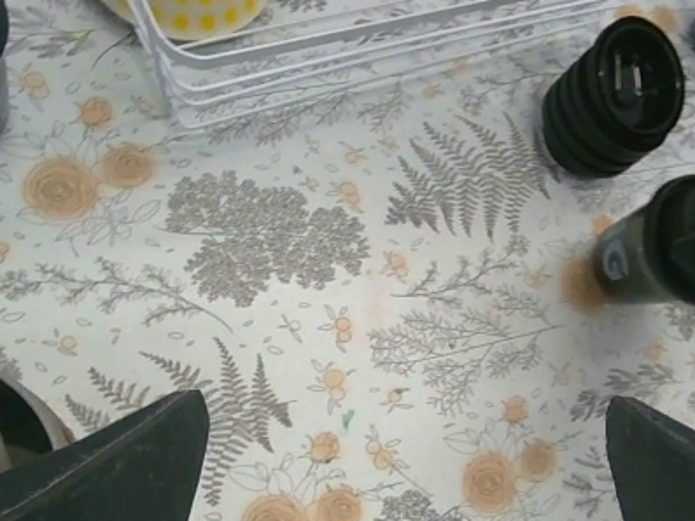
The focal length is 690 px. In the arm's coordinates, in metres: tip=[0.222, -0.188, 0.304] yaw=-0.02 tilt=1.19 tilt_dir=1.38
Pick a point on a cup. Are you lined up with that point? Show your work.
Cup: pixel (611, 109)
Spot straight below the gripper: (214, 482)
Offset right in the picture ≈ 0.237 m
Offset up in the picture ≈ 0.260 m
Picture right, in the arm's axes = (cos(yaw), sin(yaw)) = (cos(-0.02), sin(-0.02)) = (1.000, -0.020)
Picture up, in the arm's axes = (-sin(yaw), cos(yaw)) = (0.020, 1.000)
Move = offset right × picture right + offset up × picture up = 0.237 × (1.000, -0.020) + 0.260 × (0.020, 1.000) = (0.242, 0.255) m
Goal = tip + move = (0.222, -0.188) + (0.242, 0.255) = (0.464, 0.067) m
Distance to move = √(0.242² + 0.255²) = 0.352 m
Lined up (within 0.02 m)? 0.352 ≥ 0.02, so no
